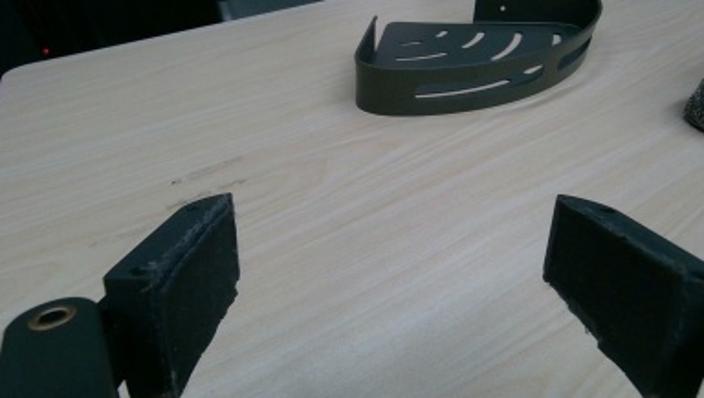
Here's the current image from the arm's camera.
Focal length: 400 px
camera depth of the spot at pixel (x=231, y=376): 6.9 in
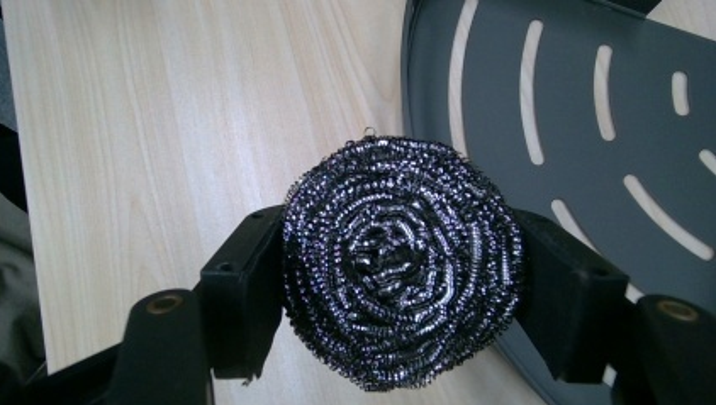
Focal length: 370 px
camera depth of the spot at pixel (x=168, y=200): 8.8 in
